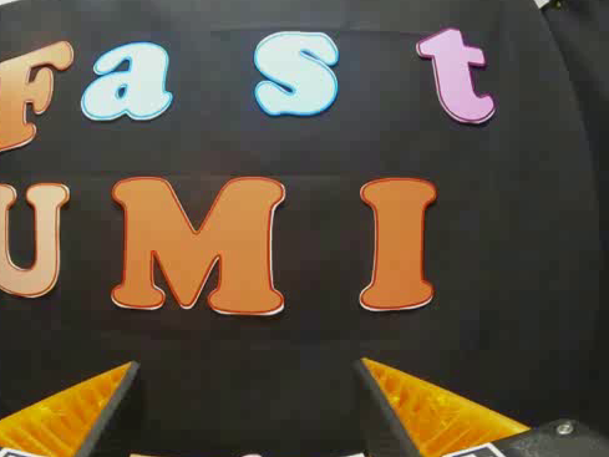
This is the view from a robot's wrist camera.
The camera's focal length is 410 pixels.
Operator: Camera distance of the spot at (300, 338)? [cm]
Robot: 78.7
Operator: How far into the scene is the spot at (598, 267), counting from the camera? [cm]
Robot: 84.5
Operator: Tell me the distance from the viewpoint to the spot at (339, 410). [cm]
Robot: 76.8
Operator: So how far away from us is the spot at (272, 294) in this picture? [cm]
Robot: 79.5
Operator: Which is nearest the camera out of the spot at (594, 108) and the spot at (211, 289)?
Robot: spot at (211, 289)
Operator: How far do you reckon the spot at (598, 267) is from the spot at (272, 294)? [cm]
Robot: 82.3
